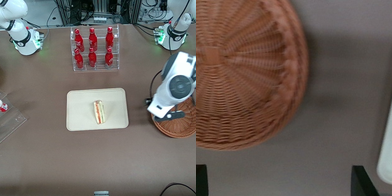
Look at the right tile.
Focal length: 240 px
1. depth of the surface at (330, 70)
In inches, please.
Roughly 14.8 in.
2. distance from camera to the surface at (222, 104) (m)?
Roughly 0.413 m.
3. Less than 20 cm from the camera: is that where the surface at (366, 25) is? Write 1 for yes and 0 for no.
0
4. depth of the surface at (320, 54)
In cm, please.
Roughly 36.9 cm.
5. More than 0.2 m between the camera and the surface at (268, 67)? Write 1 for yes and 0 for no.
1
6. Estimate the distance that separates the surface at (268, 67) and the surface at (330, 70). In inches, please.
Roughly 3.8 in.
